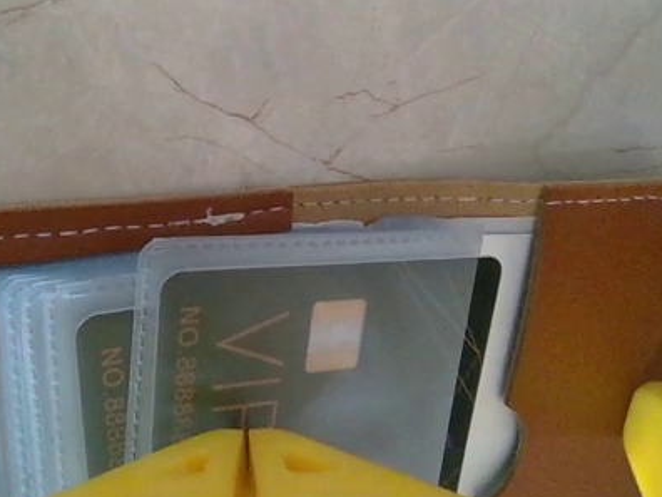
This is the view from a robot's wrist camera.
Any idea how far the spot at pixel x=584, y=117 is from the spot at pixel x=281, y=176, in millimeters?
62 millimeters
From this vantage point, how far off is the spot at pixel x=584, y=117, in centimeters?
12.6 centimeters
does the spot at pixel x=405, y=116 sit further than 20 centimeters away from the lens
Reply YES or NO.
NO
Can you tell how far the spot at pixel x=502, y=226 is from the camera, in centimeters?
11.1 centimeters
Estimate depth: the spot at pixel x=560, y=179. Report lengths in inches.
5.0 inches
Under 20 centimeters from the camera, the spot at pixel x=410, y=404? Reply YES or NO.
YES
